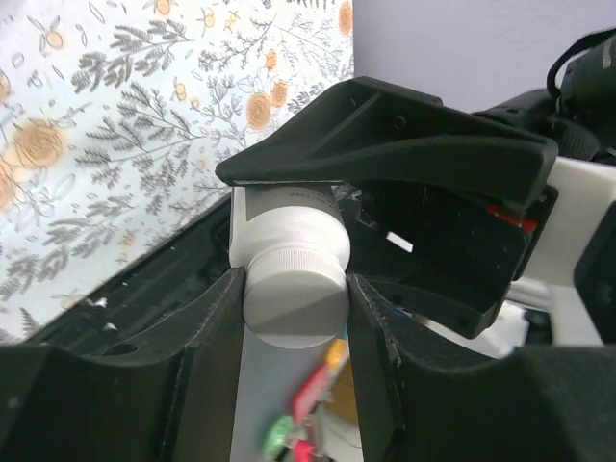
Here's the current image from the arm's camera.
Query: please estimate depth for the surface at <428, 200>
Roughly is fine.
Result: Around 18 cm.
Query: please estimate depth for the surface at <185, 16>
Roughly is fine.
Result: Around 30 cm.
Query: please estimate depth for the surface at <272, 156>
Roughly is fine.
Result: Around 16 cm.
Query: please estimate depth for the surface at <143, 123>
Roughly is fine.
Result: Around 29 cm.
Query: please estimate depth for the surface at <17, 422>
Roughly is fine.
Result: Around 3 cm.
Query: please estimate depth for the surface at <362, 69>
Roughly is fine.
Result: Around 60 cm.
